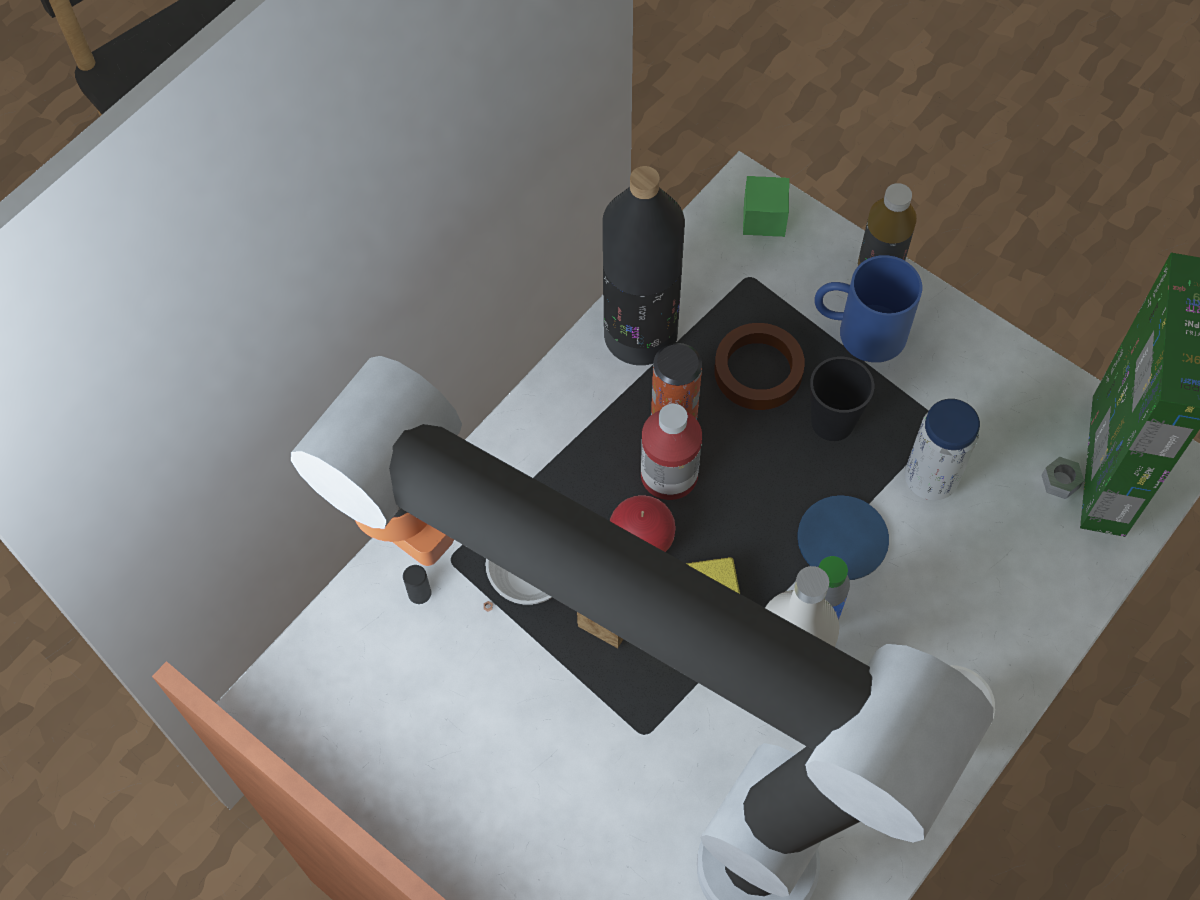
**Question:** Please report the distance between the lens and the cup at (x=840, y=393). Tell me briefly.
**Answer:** 1.89 metres from the camera.

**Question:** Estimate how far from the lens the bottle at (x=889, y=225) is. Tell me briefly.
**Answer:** Maybe 1.89 metres.

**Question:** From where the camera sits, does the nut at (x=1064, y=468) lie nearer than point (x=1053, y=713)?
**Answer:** Yes.

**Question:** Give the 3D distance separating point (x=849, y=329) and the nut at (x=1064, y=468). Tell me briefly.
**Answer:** 0.29 metres or so.

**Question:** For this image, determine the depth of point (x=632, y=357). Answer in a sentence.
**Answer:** The camera is 1.93 metres from point (x=632, y=357).

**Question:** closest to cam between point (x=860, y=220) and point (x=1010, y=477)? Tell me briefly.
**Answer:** Point (x=1010, y=477), by the look of it.

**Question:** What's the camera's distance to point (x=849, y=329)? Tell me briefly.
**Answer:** About 1.91 metres from the camera.

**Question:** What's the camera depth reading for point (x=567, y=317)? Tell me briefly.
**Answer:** Roughly 2.46 metres from the viewpoint.

